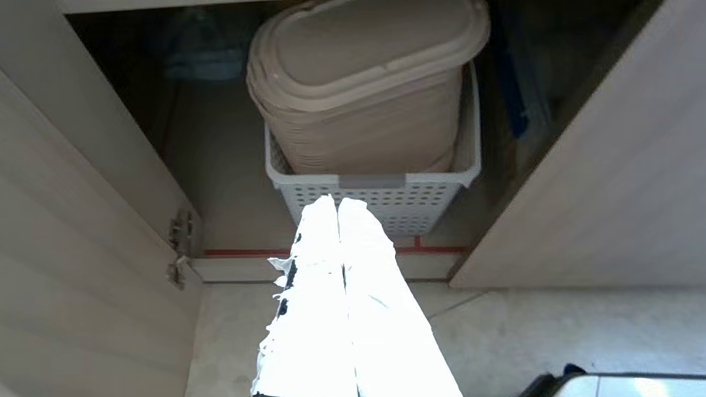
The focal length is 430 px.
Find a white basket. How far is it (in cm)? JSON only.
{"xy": [408, 199], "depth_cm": 55.7}
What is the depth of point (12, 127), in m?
0.308
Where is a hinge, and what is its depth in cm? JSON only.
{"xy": [180, 232], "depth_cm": 60.6}
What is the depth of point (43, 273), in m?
0.347
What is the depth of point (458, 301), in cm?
71.7
